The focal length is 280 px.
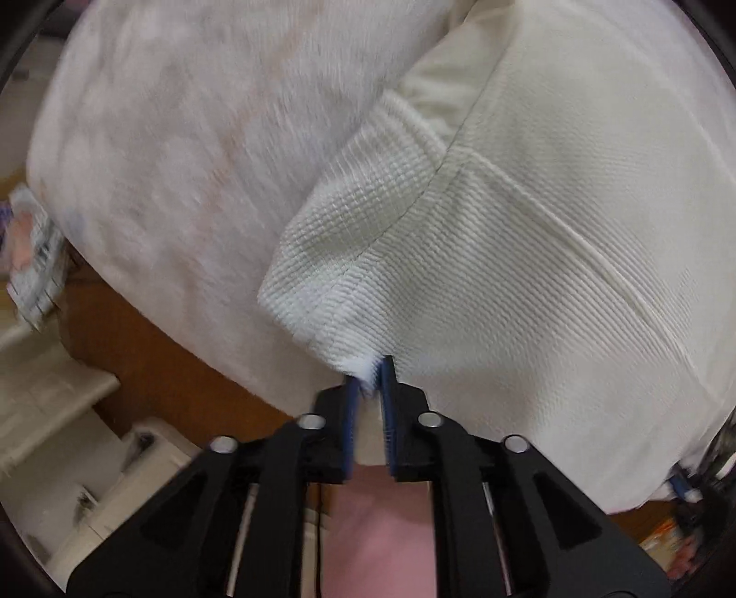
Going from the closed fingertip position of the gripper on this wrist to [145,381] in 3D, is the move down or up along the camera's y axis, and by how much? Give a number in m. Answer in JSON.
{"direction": "down", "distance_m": 0.421}

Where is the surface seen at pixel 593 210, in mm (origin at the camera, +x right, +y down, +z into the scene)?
(109, -42, 100)

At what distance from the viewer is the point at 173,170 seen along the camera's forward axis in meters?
0.149

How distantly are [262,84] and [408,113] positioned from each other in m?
0.096

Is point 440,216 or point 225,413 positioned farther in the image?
point 225,413

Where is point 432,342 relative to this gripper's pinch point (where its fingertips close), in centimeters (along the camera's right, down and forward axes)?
(3.3, -1.2, 1.2)

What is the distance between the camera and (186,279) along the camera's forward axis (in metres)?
0.169

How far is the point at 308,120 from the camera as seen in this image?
13.1 centimetres

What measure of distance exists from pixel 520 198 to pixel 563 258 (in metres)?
0.036

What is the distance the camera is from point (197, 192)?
15.1 centimetres

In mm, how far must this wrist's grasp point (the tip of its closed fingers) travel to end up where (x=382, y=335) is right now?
19

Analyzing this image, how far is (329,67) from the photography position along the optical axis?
12.0cm

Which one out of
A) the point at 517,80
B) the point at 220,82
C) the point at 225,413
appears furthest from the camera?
the point at 225,413

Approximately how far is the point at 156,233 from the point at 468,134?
0.215m

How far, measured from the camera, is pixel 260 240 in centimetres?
15.3

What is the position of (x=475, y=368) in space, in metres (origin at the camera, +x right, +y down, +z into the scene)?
(0.058, 0.039, 0.142)

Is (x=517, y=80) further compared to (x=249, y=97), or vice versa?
(x=249, y=97)

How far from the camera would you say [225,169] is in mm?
144

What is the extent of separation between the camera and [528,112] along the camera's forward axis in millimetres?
103

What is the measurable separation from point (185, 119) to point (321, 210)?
0.142 meters

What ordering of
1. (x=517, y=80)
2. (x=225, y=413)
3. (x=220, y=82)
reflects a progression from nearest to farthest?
(x=517, y=80), (x=220, y=82), (x=225, y=413)

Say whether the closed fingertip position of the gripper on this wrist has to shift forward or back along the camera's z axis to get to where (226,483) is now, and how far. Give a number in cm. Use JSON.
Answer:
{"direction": "back", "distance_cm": 7.1}

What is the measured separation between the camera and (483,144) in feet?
0.366

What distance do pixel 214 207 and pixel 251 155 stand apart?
0.040 metres

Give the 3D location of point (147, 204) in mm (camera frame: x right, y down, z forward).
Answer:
(-171, -72, 159)

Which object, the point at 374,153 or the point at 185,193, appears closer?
the point at 374,153

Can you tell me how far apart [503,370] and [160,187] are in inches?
10.13
